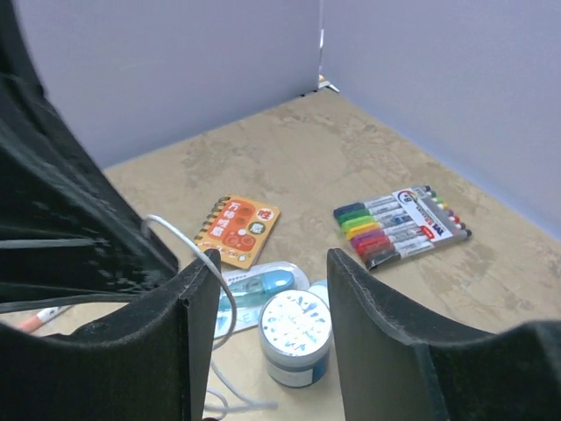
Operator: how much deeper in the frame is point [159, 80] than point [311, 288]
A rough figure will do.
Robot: Something like 22 centimeters.
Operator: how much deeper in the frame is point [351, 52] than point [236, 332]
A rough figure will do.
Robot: Something like 27 centimeters.
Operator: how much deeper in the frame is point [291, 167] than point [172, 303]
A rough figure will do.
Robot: Something like 49 centimeters.
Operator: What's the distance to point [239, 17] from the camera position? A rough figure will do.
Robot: I'd say 62 centimeters.
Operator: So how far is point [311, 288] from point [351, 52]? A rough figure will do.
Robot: That's roughly 46 centimeters.
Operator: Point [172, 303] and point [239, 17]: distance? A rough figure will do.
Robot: That's roughly 63 centimeters.
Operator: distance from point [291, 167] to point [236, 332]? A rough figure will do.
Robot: 27 centimeters or so.
